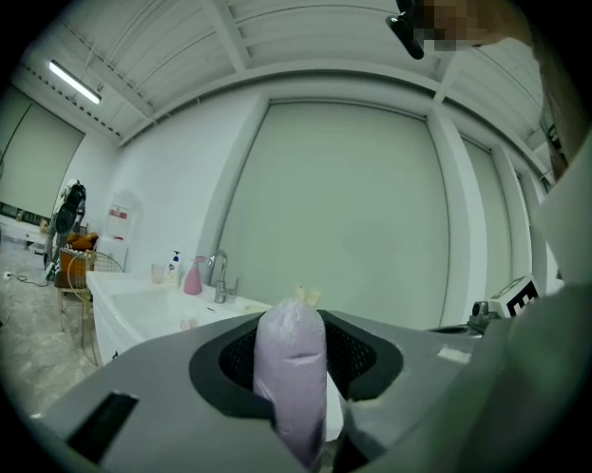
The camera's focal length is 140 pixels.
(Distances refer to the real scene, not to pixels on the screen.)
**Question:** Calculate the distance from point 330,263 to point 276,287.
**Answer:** Approx. 34.4 cm

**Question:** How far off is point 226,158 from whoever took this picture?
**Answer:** Approx. 88.0 cm

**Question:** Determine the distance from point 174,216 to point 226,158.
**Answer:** Approx. 57.1 cm

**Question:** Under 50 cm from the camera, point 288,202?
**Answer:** No

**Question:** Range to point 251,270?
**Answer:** Approx. 85.6 cm

